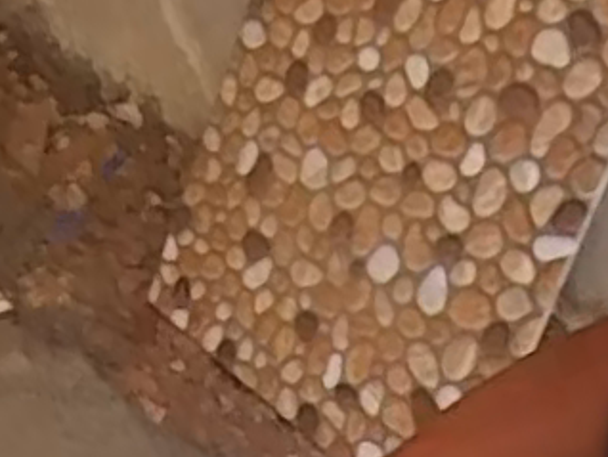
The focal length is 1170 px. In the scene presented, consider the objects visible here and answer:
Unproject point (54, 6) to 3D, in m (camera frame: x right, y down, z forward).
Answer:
(-0.305, -0.272, 1.413)

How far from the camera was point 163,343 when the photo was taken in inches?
40.25

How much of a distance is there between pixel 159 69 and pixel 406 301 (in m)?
0.480

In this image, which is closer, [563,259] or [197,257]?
[563,259]

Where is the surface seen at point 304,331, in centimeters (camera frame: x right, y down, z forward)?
(0.1, 8.3, 94.1)

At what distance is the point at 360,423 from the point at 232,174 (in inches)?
10.10

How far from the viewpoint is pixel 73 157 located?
51.04 inches

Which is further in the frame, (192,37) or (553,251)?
(192,37)

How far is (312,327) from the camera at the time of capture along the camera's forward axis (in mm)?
937

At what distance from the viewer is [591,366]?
472 mm

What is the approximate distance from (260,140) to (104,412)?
275 mm

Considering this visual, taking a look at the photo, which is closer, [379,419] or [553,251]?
[553,251]

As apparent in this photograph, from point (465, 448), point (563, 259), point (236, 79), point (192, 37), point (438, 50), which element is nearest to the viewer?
point (465, 448)

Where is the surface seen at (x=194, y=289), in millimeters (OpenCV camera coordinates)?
(-97, 54, 1033)

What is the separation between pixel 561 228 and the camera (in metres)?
0.784

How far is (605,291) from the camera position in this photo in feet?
2.808

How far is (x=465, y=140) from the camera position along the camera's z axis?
33.18 inches

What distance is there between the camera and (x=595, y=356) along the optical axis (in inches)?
18.59

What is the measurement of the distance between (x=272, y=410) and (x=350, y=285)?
130mm

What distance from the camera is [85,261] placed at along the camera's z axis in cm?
110.7

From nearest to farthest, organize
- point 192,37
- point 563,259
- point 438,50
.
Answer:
point 563,259 < point 438,50 < point 192,37

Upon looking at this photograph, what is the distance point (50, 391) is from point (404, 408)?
26.5 cm

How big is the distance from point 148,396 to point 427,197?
27.9 centimetres
